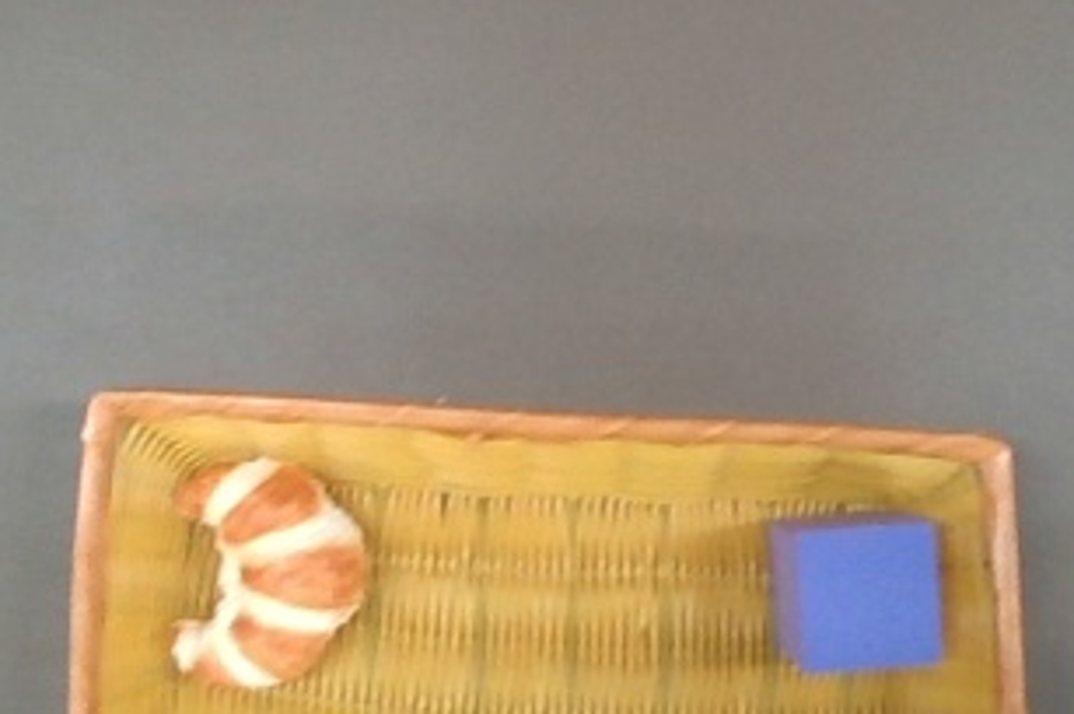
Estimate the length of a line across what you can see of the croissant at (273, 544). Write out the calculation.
Physical span ~ 9.7 cm
Opposite edges: (267, 688), (278, 461)
Span in pixels = sqrt((278 - 267)**2 + (688 - 461)**2) = 227 px
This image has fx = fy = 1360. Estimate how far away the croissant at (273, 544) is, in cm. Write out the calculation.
Depth = focal length * physical span / span in pixels = 1360 * 9.7 / 227 = 58.1 cm
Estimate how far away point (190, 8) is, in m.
0.643
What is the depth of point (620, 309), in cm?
64.5
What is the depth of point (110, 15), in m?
0.640
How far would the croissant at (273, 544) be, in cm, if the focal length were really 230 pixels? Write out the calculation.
Depth = focal length * physical span / span in pixels = 230 * 9.7 / 227 = 9.8 cm
